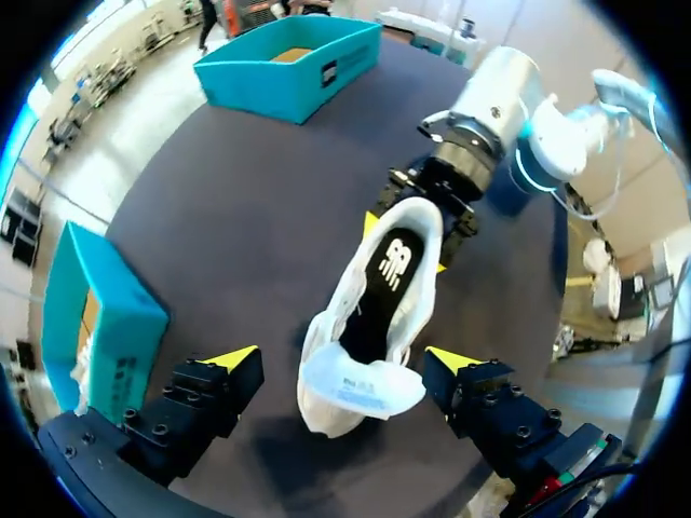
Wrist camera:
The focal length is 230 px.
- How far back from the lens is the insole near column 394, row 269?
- The distance from the camera to the insole near column 394, row 269 is 27.0 cm.
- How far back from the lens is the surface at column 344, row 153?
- The distance from the camera to the surface at column 344, row 153 is 35.9 cm.
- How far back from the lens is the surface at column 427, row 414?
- The distance from the camera to the surface at column 427, row 414 is 25.9 cm.
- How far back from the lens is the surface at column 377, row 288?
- The distance from the camera to the surface at column 377, row 288 is 26.8 cm.
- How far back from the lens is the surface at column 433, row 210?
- The distance from the camera to the surface at column 433, row 210 is 20.7 cm.
